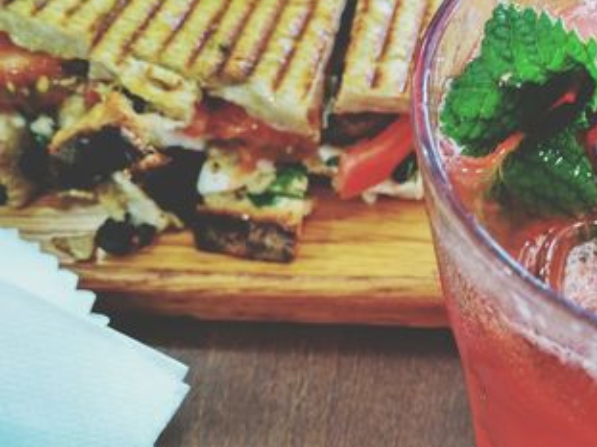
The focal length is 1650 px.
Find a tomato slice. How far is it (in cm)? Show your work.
Location: (246, 131)
Opposite edges: (194, 114), (311, 152)
Size in the image = sqrt((311 - 194)^2 + (152 - 114)^2) = 123 px
Physical size ≈ 2.7 cm
Distance from the camera = focal length * physical size / size in the image = 1650 * 2.7 / 123 = 36.2 cm
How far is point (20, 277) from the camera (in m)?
0.32
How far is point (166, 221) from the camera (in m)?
0.36
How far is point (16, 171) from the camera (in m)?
0.36
